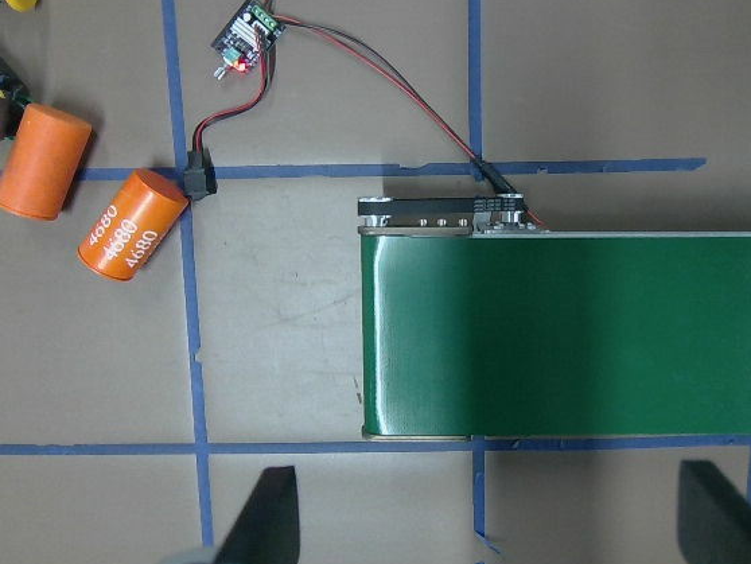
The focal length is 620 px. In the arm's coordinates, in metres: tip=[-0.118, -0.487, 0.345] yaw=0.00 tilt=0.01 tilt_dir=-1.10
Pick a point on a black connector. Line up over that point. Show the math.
Black connector: at (198, 175)
Where the gripper would land: (452, 283)
Gap right in the image ≈ -0.197 m
Gap up in the image ≈ 0.080 m
Image right, in the arm's axes = (cos(yaw), sin(yaw)) = (cos(0.00), sin(0.00)) = (1.000, 0.000)
Image up, in the arm's axes = (-sin(yaw), cos(yaw)) = (0.000, 1.000)
Move = gap right * image right + gap up * image up = -0.197 * (1.000, 0.000) + 0.080 * (0.000, 1.000) = (-0.197, 0.080) m
New position = tip + move = (-0.118, -0.487) + (-0.197, 0.080) = (-0.315, -0.407) m
Distance to move = sqrt((-0.197)^2 + 0.080^2) = 0.213 m
Lined up to begin with (within 0.02 m)? 0.213 >= 0.02, so no
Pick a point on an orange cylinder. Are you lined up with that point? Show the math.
Orange cylinder: at (148, 203)
Where the gripper would land: (452, 283)
Gap right in the image ≈ -0.227 m
Gap up in the image ≈ 0.059 m
Image right, in the arm's axes = (cos(yaw), sin(yaw)) = (cos(0.00), sin(0.00)) = (1.000, 0.000)
Image up, in the arm's axes = (-sin(yaw), cos(yaw)) = (0.000, 1.000)
Move = gap right * image right + gap up * image up = -0.227 * (1.000, 0.000) + 0.059 * (0.000, 1.000) = (-0.227, 0.059) m
New position = tip + move = (-0.118, -0.487) + (-0.227, 0.059) = (-0.345, -0.428) m
Distance to move = sqrt((-0.227)^2 + 0.059^2) = 0.235 m
Lined up (within 0.02 m)? 0.235 >= 0.02, so no
